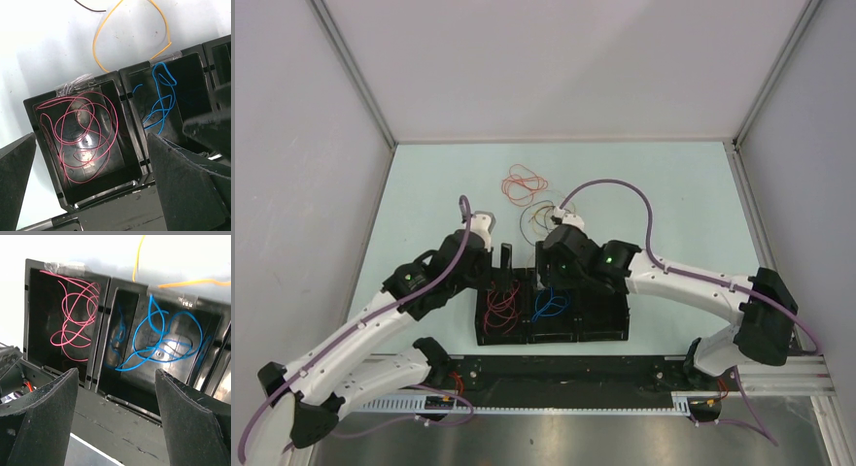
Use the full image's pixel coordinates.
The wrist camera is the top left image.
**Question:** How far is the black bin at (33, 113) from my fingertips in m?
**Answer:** ~0.102 m

